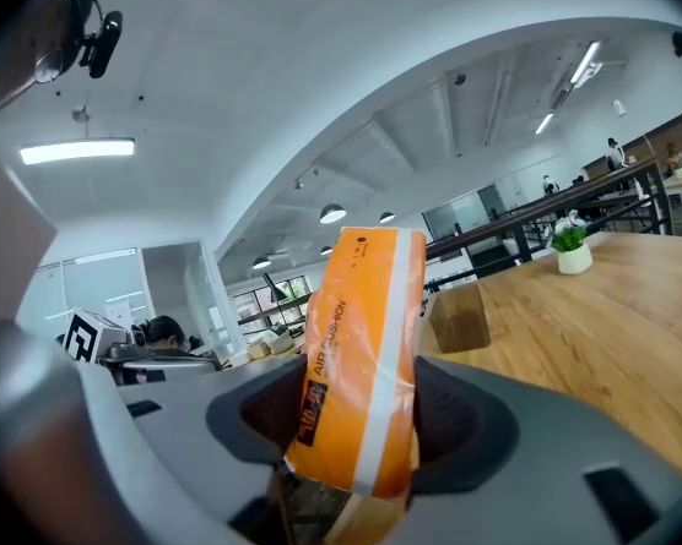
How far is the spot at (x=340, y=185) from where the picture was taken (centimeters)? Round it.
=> 501
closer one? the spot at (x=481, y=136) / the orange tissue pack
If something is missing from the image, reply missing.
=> orange tissue pack
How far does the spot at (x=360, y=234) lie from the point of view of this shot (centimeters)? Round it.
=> 13
